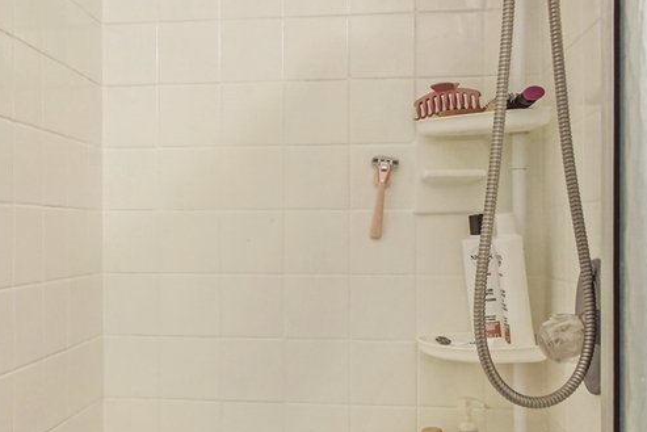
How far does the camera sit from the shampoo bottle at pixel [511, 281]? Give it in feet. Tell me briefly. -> Depth: 4.9 feet.
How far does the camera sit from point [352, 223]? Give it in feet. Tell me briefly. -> Depth: 5.6 feet.
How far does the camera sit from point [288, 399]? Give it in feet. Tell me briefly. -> Depth: 5.6 feet.
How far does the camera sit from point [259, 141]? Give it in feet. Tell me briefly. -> Depth: 5.7 feet.
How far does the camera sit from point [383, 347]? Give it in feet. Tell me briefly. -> Depth: 5.5 feet.
